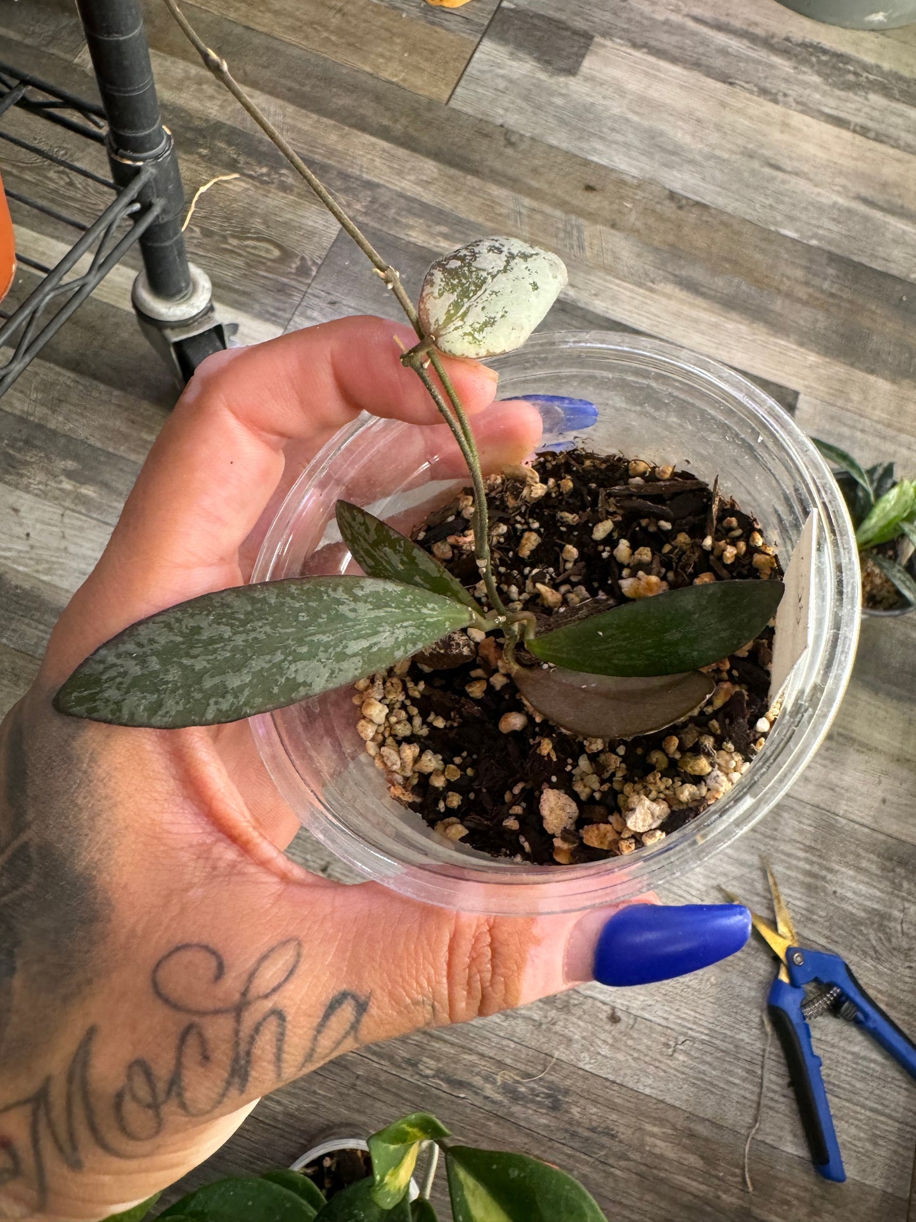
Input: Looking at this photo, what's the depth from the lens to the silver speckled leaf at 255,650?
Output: 242mm
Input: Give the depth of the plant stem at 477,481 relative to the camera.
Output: 243mm
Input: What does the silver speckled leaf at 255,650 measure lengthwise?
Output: 72mm
